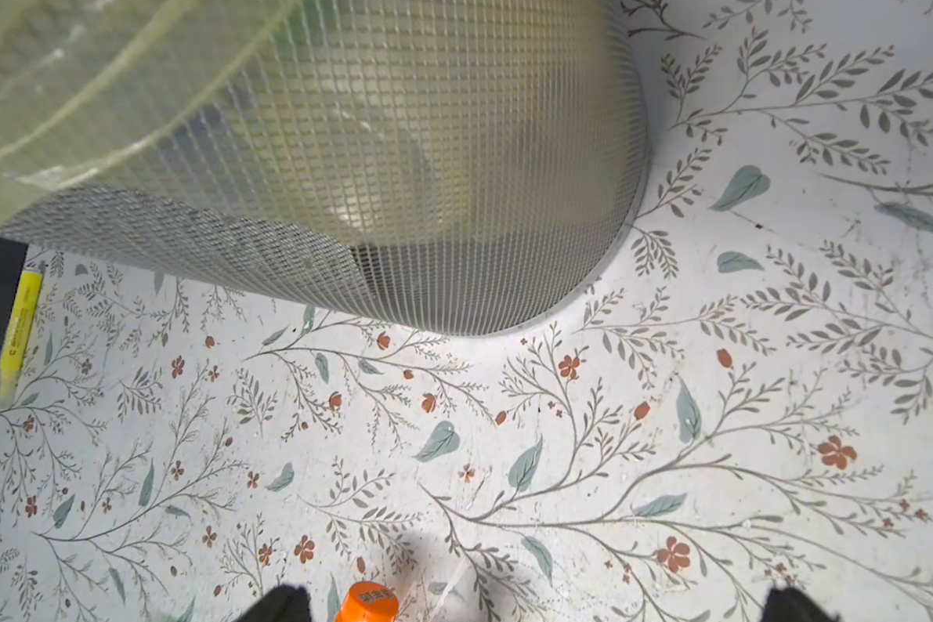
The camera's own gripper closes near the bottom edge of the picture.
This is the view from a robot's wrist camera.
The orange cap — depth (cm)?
Somewhere near 27.8 cm.
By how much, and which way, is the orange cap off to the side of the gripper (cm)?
Around 9.3 cm left.
